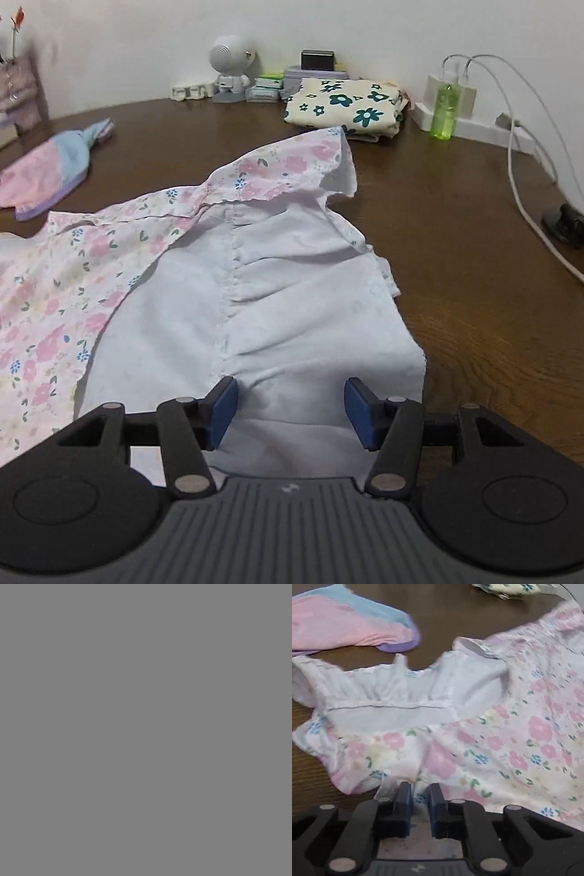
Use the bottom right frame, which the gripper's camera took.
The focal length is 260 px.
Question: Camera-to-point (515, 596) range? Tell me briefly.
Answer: 0.55 m from the camera.

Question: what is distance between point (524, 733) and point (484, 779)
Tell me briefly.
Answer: Straight line: 0.07 m.

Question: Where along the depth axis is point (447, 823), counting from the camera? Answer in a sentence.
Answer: Its depth is about 0.10 m.

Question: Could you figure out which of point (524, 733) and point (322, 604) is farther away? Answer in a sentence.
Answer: Point (322, 604) is farther.

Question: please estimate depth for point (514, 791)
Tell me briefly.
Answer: 0.17 m.

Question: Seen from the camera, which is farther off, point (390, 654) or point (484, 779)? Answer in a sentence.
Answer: Point (390, 654) is the farther one.

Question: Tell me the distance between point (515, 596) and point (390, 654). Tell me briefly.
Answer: Straight line: 0.43 m.

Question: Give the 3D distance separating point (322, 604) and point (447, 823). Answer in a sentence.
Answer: That's roughly 0.36 m.

